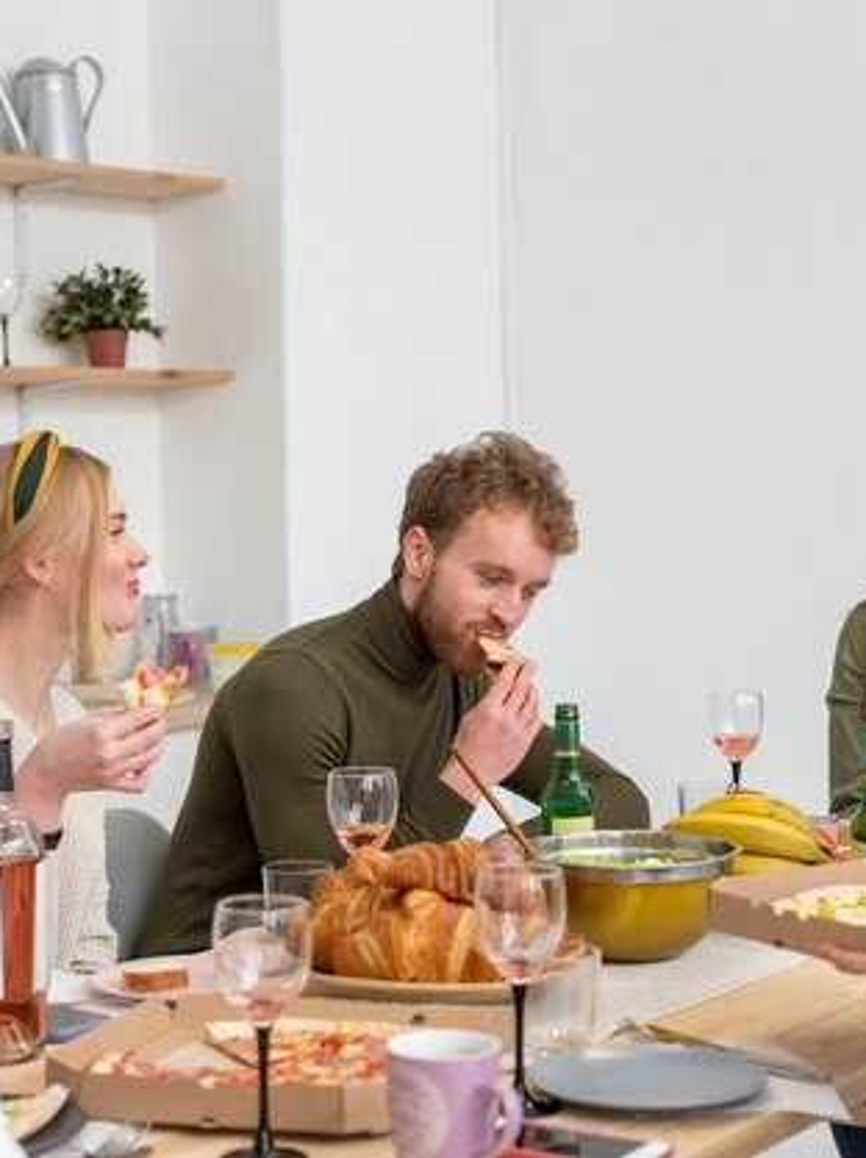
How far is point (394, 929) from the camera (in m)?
2.037
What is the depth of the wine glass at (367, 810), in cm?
229.7
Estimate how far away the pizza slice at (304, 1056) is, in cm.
180.3
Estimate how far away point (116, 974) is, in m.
2.127
